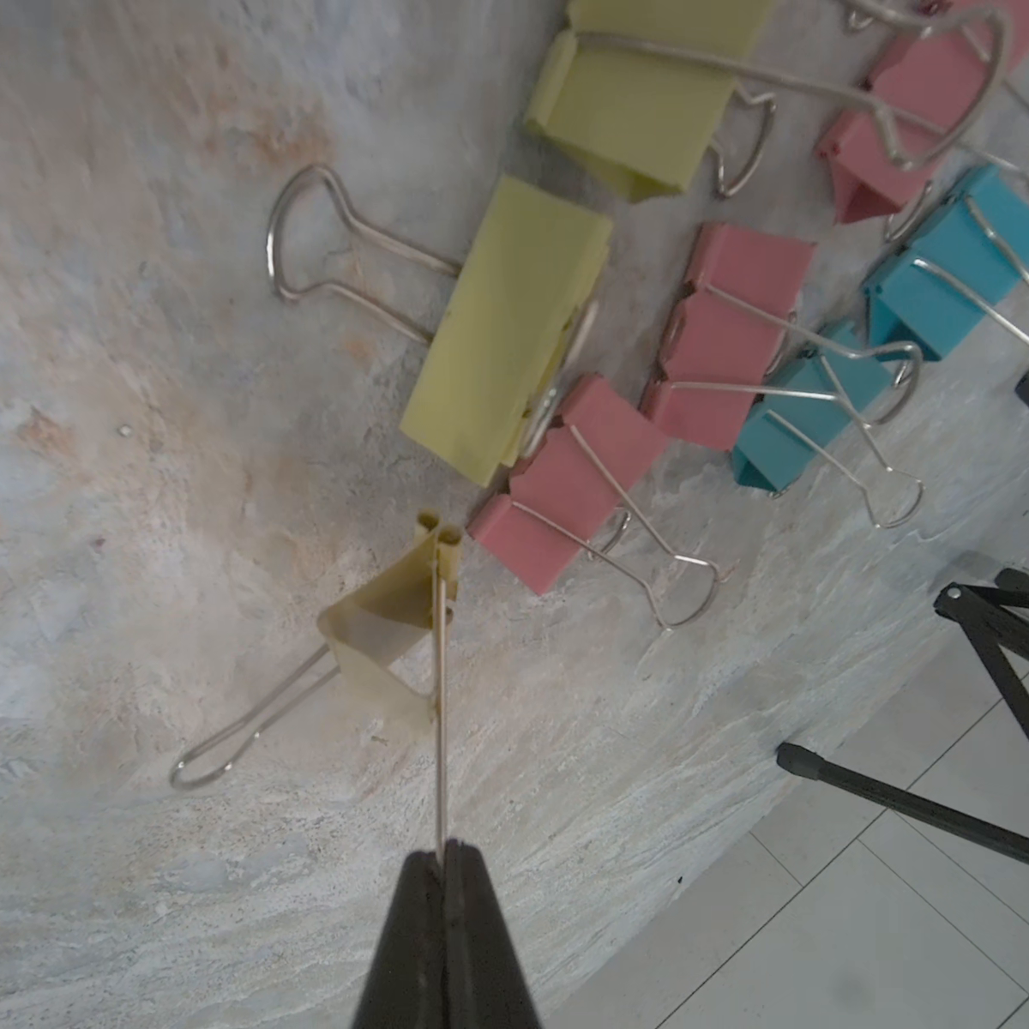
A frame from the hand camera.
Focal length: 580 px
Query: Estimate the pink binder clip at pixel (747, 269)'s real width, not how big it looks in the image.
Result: 2.9 cm
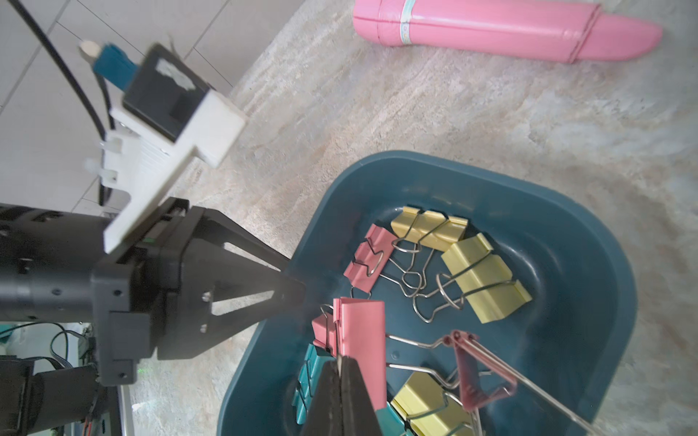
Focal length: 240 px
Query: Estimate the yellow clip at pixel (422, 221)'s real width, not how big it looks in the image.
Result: 2.6 cm
